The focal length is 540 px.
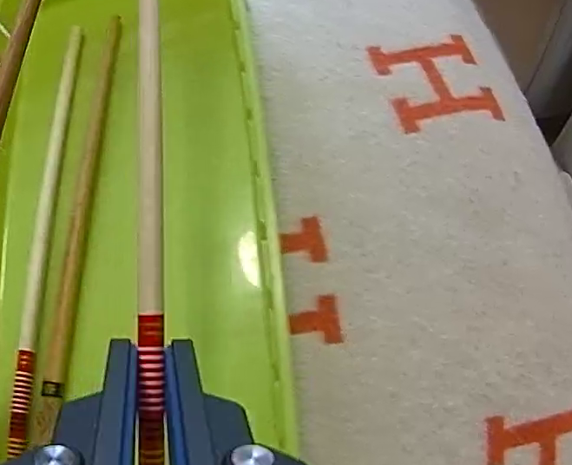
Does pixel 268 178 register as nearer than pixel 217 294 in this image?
Yes

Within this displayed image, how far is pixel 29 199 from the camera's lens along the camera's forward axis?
0.20 m

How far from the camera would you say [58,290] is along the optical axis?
180 millimetres

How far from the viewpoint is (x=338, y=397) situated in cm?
16.8

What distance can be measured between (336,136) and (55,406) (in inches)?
5.62

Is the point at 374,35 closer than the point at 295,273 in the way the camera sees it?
No

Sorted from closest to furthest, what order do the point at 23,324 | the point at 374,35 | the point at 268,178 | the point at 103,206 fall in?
1. the point at 268,178
2. the point at 23,324
3. the point at 103,206
4. the point at 374,35

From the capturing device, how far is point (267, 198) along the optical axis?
143mm

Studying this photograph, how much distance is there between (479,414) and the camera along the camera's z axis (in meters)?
0.16

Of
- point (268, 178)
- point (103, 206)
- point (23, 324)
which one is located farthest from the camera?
point (103, 206)

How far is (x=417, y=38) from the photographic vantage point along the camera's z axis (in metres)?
0.22

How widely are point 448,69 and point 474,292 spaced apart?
0.306 feet

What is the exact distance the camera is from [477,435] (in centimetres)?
16.0

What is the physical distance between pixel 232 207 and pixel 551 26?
685mm

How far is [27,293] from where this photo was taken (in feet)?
0.59

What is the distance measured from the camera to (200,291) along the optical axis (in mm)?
181

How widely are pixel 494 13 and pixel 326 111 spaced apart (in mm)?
786

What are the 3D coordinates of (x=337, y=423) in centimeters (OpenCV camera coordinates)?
(1.9, 6.1, 16.5)

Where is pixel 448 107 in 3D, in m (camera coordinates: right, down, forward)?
(0.067, -0.049, 0.205)

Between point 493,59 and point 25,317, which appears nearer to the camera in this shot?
point 25,317

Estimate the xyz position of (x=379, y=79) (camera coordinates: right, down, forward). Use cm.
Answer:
(4.1, -6.2, 21.1)

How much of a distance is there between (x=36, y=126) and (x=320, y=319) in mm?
146

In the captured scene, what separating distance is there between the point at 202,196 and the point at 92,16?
0.12 meters
